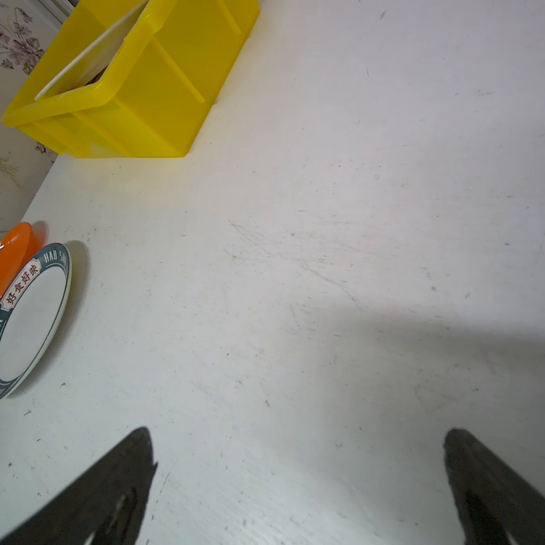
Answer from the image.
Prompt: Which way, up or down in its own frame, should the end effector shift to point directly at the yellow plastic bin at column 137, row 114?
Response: up

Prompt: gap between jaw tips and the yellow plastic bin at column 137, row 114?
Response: 0.307 m

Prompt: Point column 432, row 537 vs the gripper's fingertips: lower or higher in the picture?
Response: lower

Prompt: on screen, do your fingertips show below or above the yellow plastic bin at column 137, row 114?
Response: below

